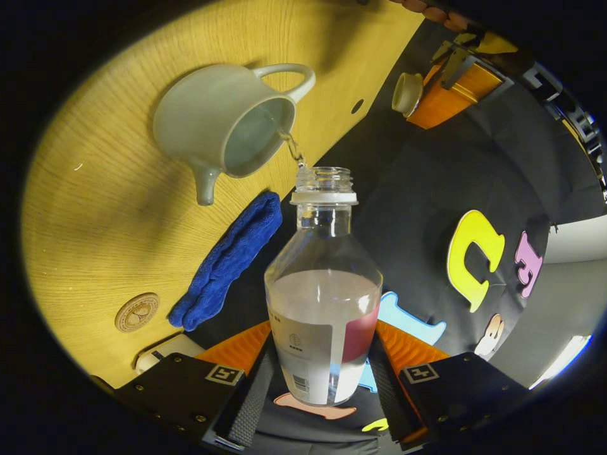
| camera depth of the point at (374, 306) | 88 millimeters |
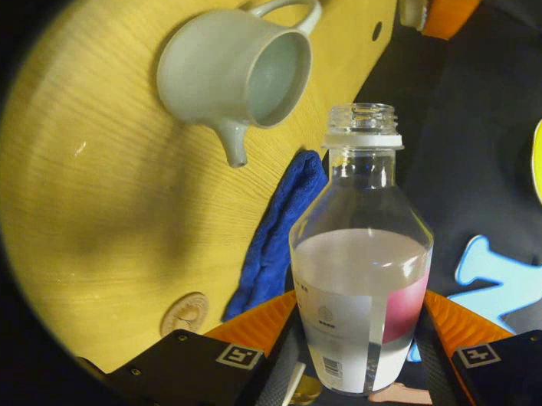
| camera depth of the point at (240, 52) | 83 millimeters |
